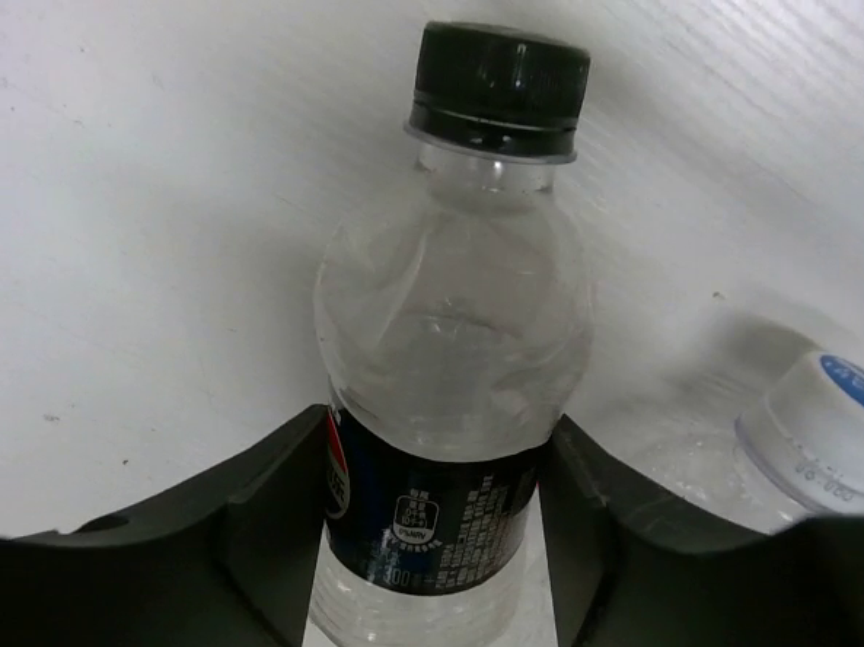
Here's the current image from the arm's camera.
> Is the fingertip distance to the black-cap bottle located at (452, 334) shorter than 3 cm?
no
